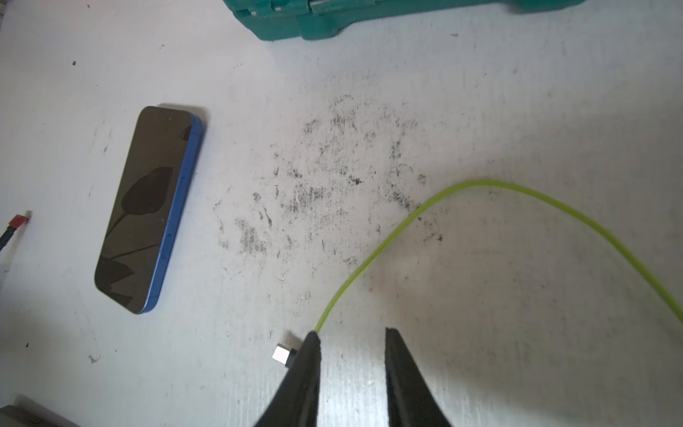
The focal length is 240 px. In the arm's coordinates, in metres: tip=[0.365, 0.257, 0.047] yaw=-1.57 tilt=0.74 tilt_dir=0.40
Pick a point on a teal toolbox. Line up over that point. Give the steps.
Teal toolbox: at (314, 20)
Spot straight below the gripper: (370, 324)
Offset right in the image ≈ -0.029 m
Offset up in the image ≈ 0.169 m
Image right, in the arm's axes = (cos(yaw), sin(yaw)) = (cos(-1.57), sin(-1.57)) = (0.001, -1.000)
Image up, in the arm's axes = (-sin(yaw), cos(yaw)) = (1.000, 0.001)
Move = offset right * image right + offset up * image up = -0.029 * (0.001, -1.000) + 0.169 * (1.000, 0.001) = (0.169, 0.029) m
Target = tip + move = (0.365, 0.257) + (0.169, 0.029) = (0.534, 0.286) m
Length of the move = sqrt(0.169^2 + 0.029^2) = 0.171 m
Lined up before moving (within 0.02 m)? 0.171 >= 0.02, so no
